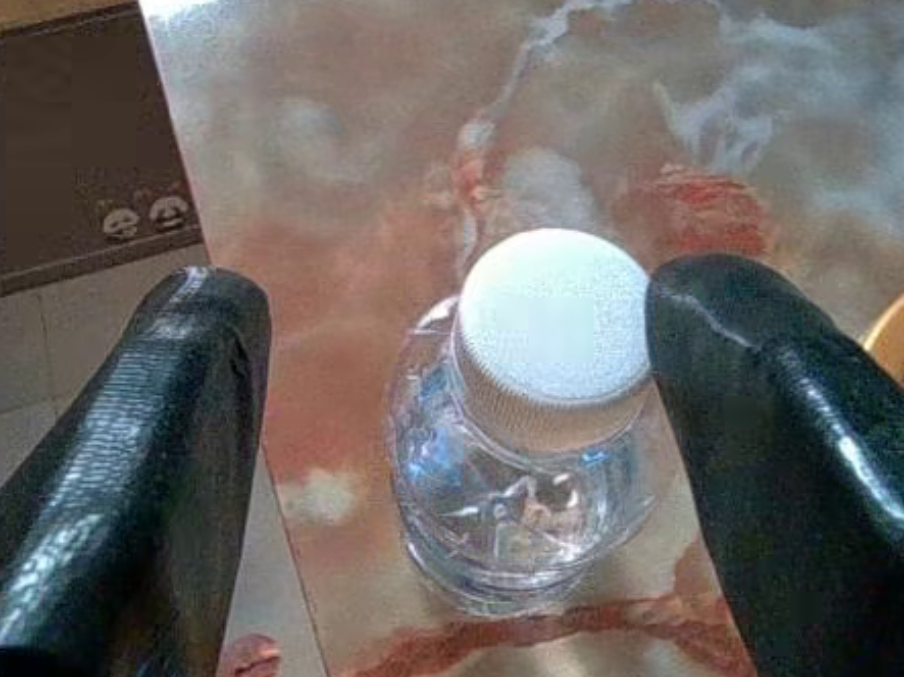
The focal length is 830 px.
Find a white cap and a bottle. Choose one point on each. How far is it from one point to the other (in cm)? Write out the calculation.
White cap: pixel (549, 341), depth ≈ 10.4 cm
Bottle: pixel (523, 433), depth ≈ 11.0 cm
Gap in the image plane ≈ 1.3 cm
Depth gap = 11.0 - 10.4 = 0.6 cm
Total distance = √(gap in the image plane² + depth gap²) = √(1.3² + 0.6²) = 1.4 cm
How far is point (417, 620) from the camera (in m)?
0.21
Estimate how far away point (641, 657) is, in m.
0.21
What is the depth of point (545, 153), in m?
0.29
